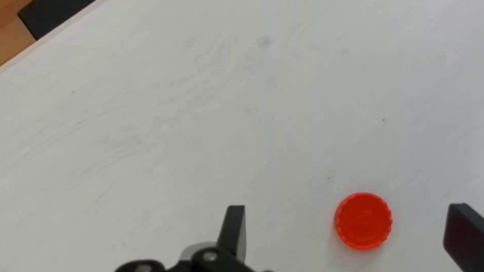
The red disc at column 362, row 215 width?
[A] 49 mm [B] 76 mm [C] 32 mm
[C]
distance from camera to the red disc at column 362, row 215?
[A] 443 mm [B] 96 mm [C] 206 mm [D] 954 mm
[C]
